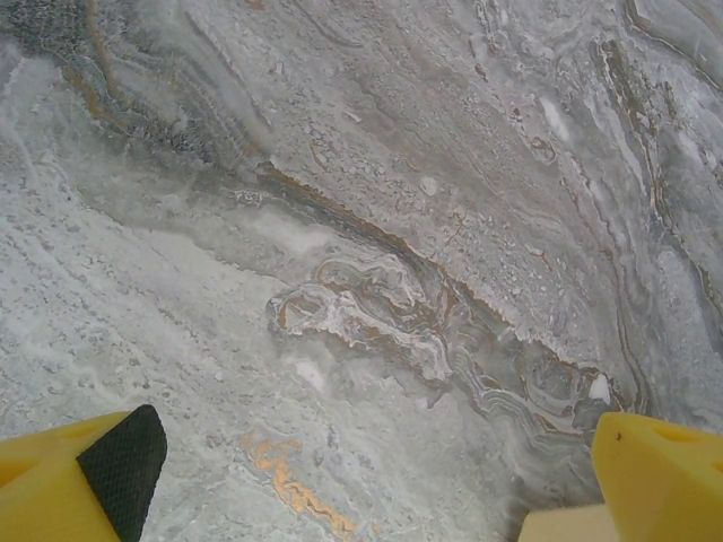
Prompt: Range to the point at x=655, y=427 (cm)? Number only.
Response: 8.0

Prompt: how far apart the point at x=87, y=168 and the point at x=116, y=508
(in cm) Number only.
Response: 13.6

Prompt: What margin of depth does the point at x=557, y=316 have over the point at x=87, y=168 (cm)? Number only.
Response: 10.8

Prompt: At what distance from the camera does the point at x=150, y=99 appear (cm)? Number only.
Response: 18.0

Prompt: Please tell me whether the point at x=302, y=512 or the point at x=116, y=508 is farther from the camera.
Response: point at x=302, y=512

